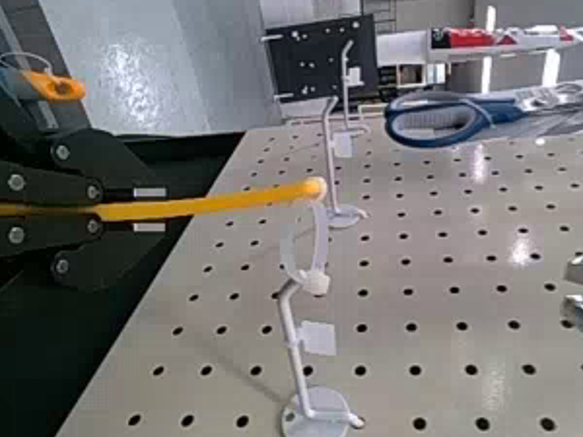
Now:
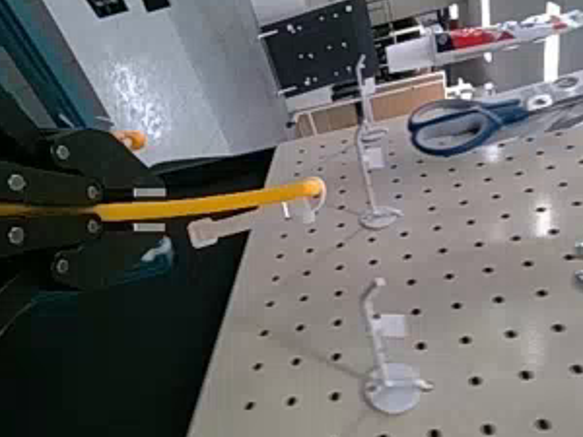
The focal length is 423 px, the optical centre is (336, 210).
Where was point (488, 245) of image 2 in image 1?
[459, 262]
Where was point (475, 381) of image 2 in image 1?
[419, 424]
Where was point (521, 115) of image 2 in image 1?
[515, 116]
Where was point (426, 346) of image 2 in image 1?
[367, 372]
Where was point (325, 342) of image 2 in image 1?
[247, 352]
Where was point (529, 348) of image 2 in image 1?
[491, 390]
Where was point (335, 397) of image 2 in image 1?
[242, 422]
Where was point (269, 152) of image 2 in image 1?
[236, 137]
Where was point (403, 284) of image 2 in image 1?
[353, 294]
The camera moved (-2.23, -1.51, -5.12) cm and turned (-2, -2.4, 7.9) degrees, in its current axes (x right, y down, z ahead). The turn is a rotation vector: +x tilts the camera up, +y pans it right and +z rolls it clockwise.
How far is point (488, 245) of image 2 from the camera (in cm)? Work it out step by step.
Match in image 1: (459, 262)
Lens distortion: small
Without the rotation = (459, 262) rotated by (2, 2.4, -7.9) degrees = (483, 229)
Shift in y = 229 - 245 = -16 px
Pixels from centre = 229 - 210 = 19 px
Depth = (focal length × move down - pixels from centre × move ahead) / shift = (423 × (-1.51) - 19 × (-5.12)) / (-16) = (-638.73 - (-97.28)) / (-16) = -541.45 / (-16) = 33.8 cm
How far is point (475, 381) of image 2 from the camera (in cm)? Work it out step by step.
Match in image 1: (419, 424)
Lens distortion: small
Without the rotation = (419, 424) rotated by (2, 2.4, -7.9) degrees = (464, 393)
Shift in y = 393 - 381 = 12 px
Pixels from centre = 393 - 210 = 183 px
Depth = (focal length × move down - pixels from centre × move ahead) / shift = (423 × (-1.51) - 183 × (-5.12)) / 12 = (-638.73 - (-936.96)) / 12 = 298.23 / 12 = 24.9 cm
